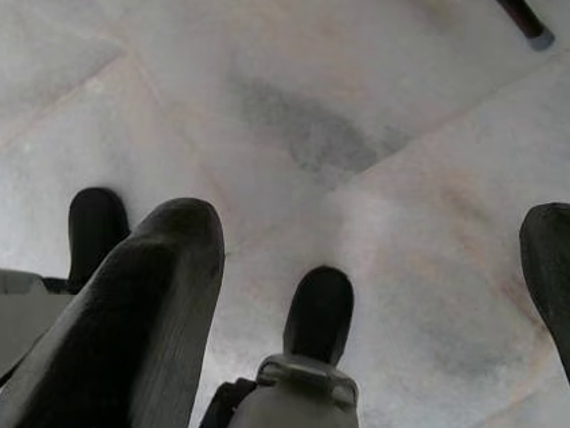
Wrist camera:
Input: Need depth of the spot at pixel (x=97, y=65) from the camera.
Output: 65.3 centimetres
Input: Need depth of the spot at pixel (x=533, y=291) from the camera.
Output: 9.9 centimetres
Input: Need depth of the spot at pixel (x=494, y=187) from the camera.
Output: 63.0 centimetres
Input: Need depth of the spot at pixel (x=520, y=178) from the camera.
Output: 62.7 centimetres
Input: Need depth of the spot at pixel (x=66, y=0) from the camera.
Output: 65.4 centimetres
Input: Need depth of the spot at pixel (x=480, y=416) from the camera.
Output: 64.0 centimetres
